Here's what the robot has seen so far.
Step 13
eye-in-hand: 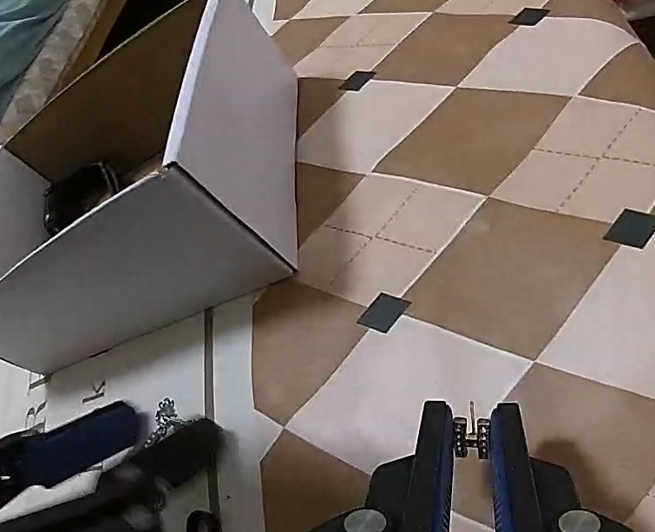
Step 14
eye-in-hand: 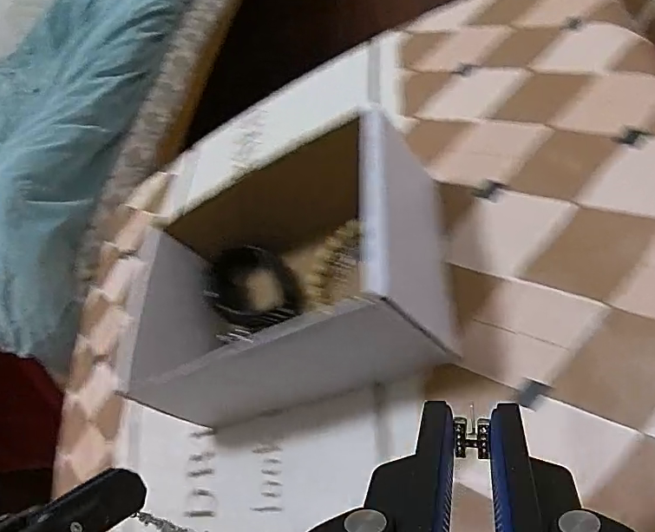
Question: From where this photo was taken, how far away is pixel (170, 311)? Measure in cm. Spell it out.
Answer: Thirty-four centimetres

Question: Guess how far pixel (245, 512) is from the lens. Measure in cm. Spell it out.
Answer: Twenty-eight centimetres

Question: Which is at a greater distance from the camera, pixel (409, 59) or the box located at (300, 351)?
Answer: Pixel (409, 59)

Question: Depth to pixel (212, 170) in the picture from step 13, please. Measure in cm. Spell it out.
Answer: Seventeen centimetres

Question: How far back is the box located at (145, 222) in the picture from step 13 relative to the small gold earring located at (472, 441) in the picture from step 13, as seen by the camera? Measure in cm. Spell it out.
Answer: Three centimetres

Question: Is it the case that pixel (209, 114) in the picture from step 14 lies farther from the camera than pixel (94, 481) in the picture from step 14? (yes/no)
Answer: Yes

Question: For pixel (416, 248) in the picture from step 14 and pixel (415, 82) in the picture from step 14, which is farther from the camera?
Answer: Pixel (415, 82) in the picture from step 14

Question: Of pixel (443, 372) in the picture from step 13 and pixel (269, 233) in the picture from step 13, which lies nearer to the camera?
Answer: Pixel (443, 372) in the picture from step 13

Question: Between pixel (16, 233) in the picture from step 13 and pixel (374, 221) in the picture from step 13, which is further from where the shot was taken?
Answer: Pixel (16, 233) in the picture from step 13

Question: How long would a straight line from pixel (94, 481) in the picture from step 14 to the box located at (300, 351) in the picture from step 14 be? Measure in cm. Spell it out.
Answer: Eleven centimetres

